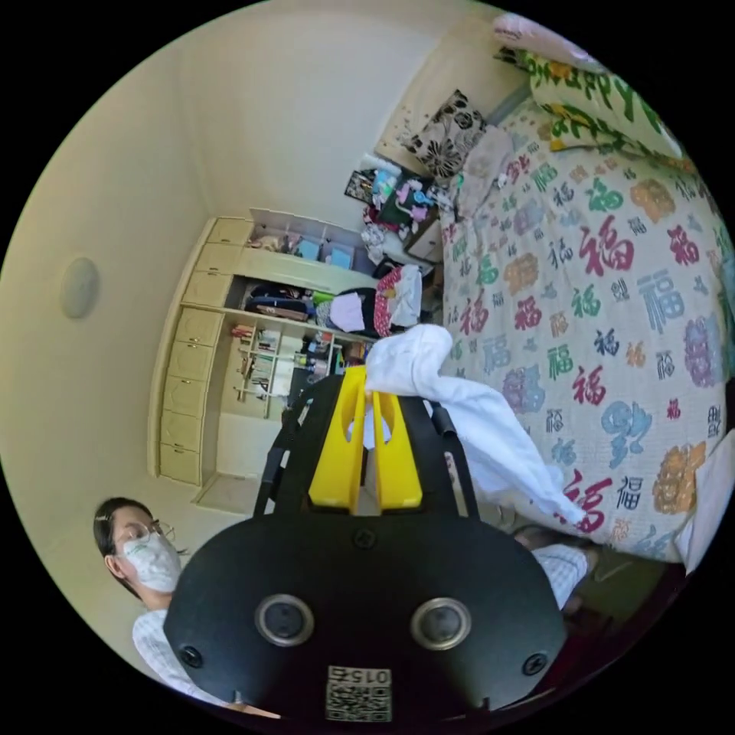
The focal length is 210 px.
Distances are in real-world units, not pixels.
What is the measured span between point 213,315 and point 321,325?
122.6 centimetres

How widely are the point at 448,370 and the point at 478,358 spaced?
0.196 metres

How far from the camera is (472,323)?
0.890 meters

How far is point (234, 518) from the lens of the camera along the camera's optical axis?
1.453m

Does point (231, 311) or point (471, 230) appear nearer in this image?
point (471, 230)

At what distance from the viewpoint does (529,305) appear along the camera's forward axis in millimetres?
608

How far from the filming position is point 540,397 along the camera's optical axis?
534 millimetres

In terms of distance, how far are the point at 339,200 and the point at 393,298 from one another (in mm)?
1262

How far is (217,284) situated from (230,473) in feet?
7.629

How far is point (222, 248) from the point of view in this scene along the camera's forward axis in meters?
1.921

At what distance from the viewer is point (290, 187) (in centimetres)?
158.4

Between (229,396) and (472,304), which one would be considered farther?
(229,396)

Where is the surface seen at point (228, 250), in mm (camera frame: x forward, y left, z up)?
(1945, 1638, 1420)

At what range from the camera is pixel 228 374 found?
2354mm

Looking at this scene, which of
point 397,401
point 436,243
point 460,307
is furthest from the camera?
point 436,243

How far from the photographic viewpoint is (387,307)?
1.677 m

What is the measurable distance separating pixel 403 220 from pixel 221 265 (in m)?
2.002

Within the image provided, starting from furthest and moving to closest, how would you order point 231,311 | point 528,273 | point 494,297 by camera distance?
point 231,311 > point 494,297 > point 528,273

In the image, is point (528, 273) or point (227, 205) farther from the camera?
point (227, 205)

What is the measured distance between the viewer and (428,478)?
63mm

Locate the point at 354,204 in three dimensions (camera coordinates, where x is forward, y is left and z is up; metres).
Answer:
(1.794, 0.151, 1.709)

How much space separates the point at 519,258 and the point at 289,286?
241.8cm

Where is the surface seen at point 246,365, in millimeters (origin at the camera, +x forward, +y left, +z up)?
(2346, 1476, 94)
